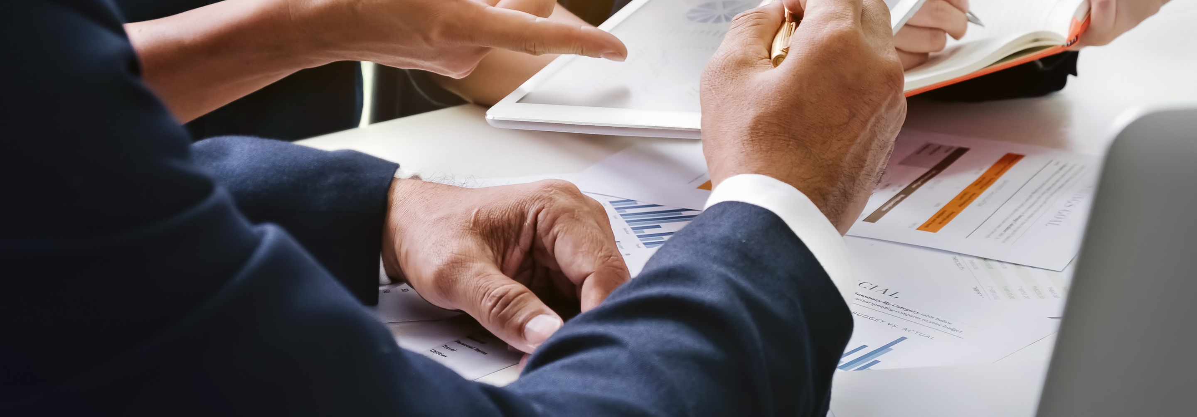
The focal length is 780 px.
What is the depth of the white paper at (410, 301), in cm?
58.6
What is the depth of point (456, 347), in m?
0.529
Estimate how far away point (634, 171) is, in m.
0.808
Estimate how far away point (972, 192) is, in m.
0.722
